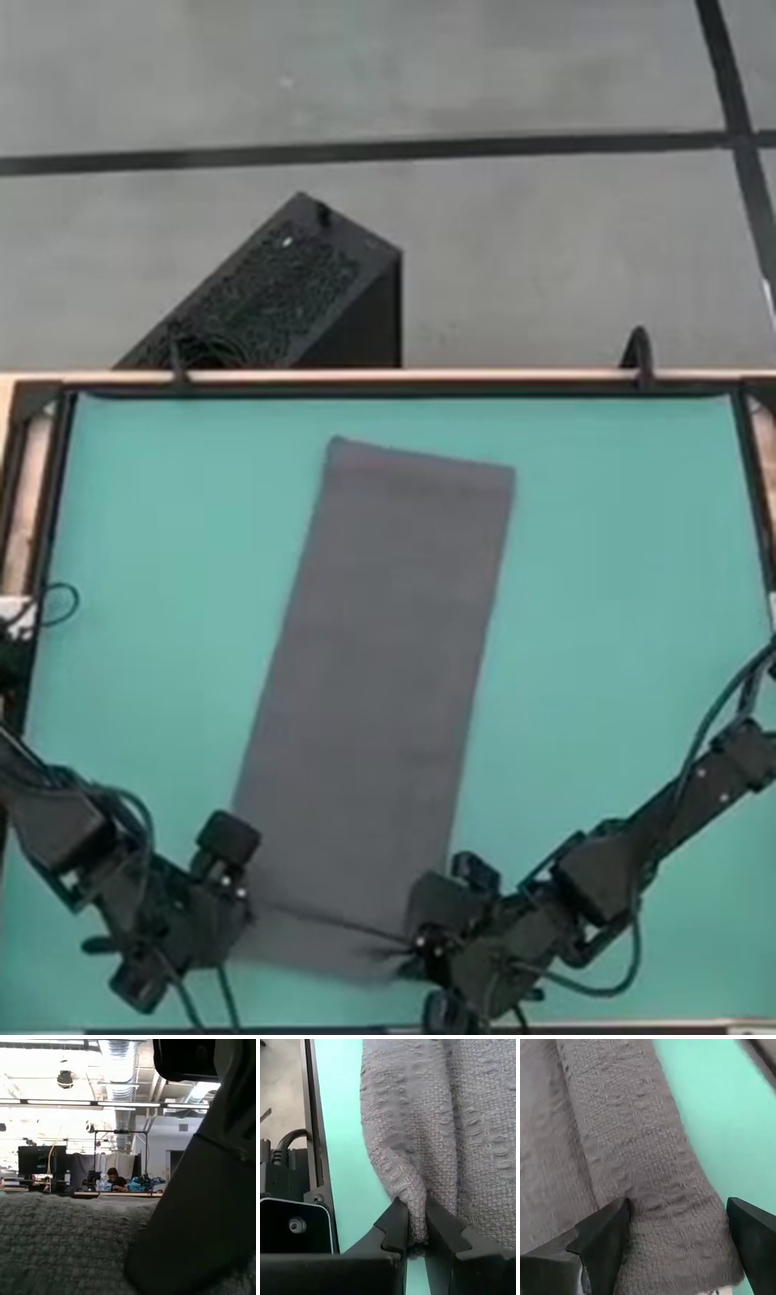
the low roll @ (647, 1160) L/R	left
gripper-frame vertical shift to the low roll @ (647, 1160) (centimeters; count down as positive)	-2.3
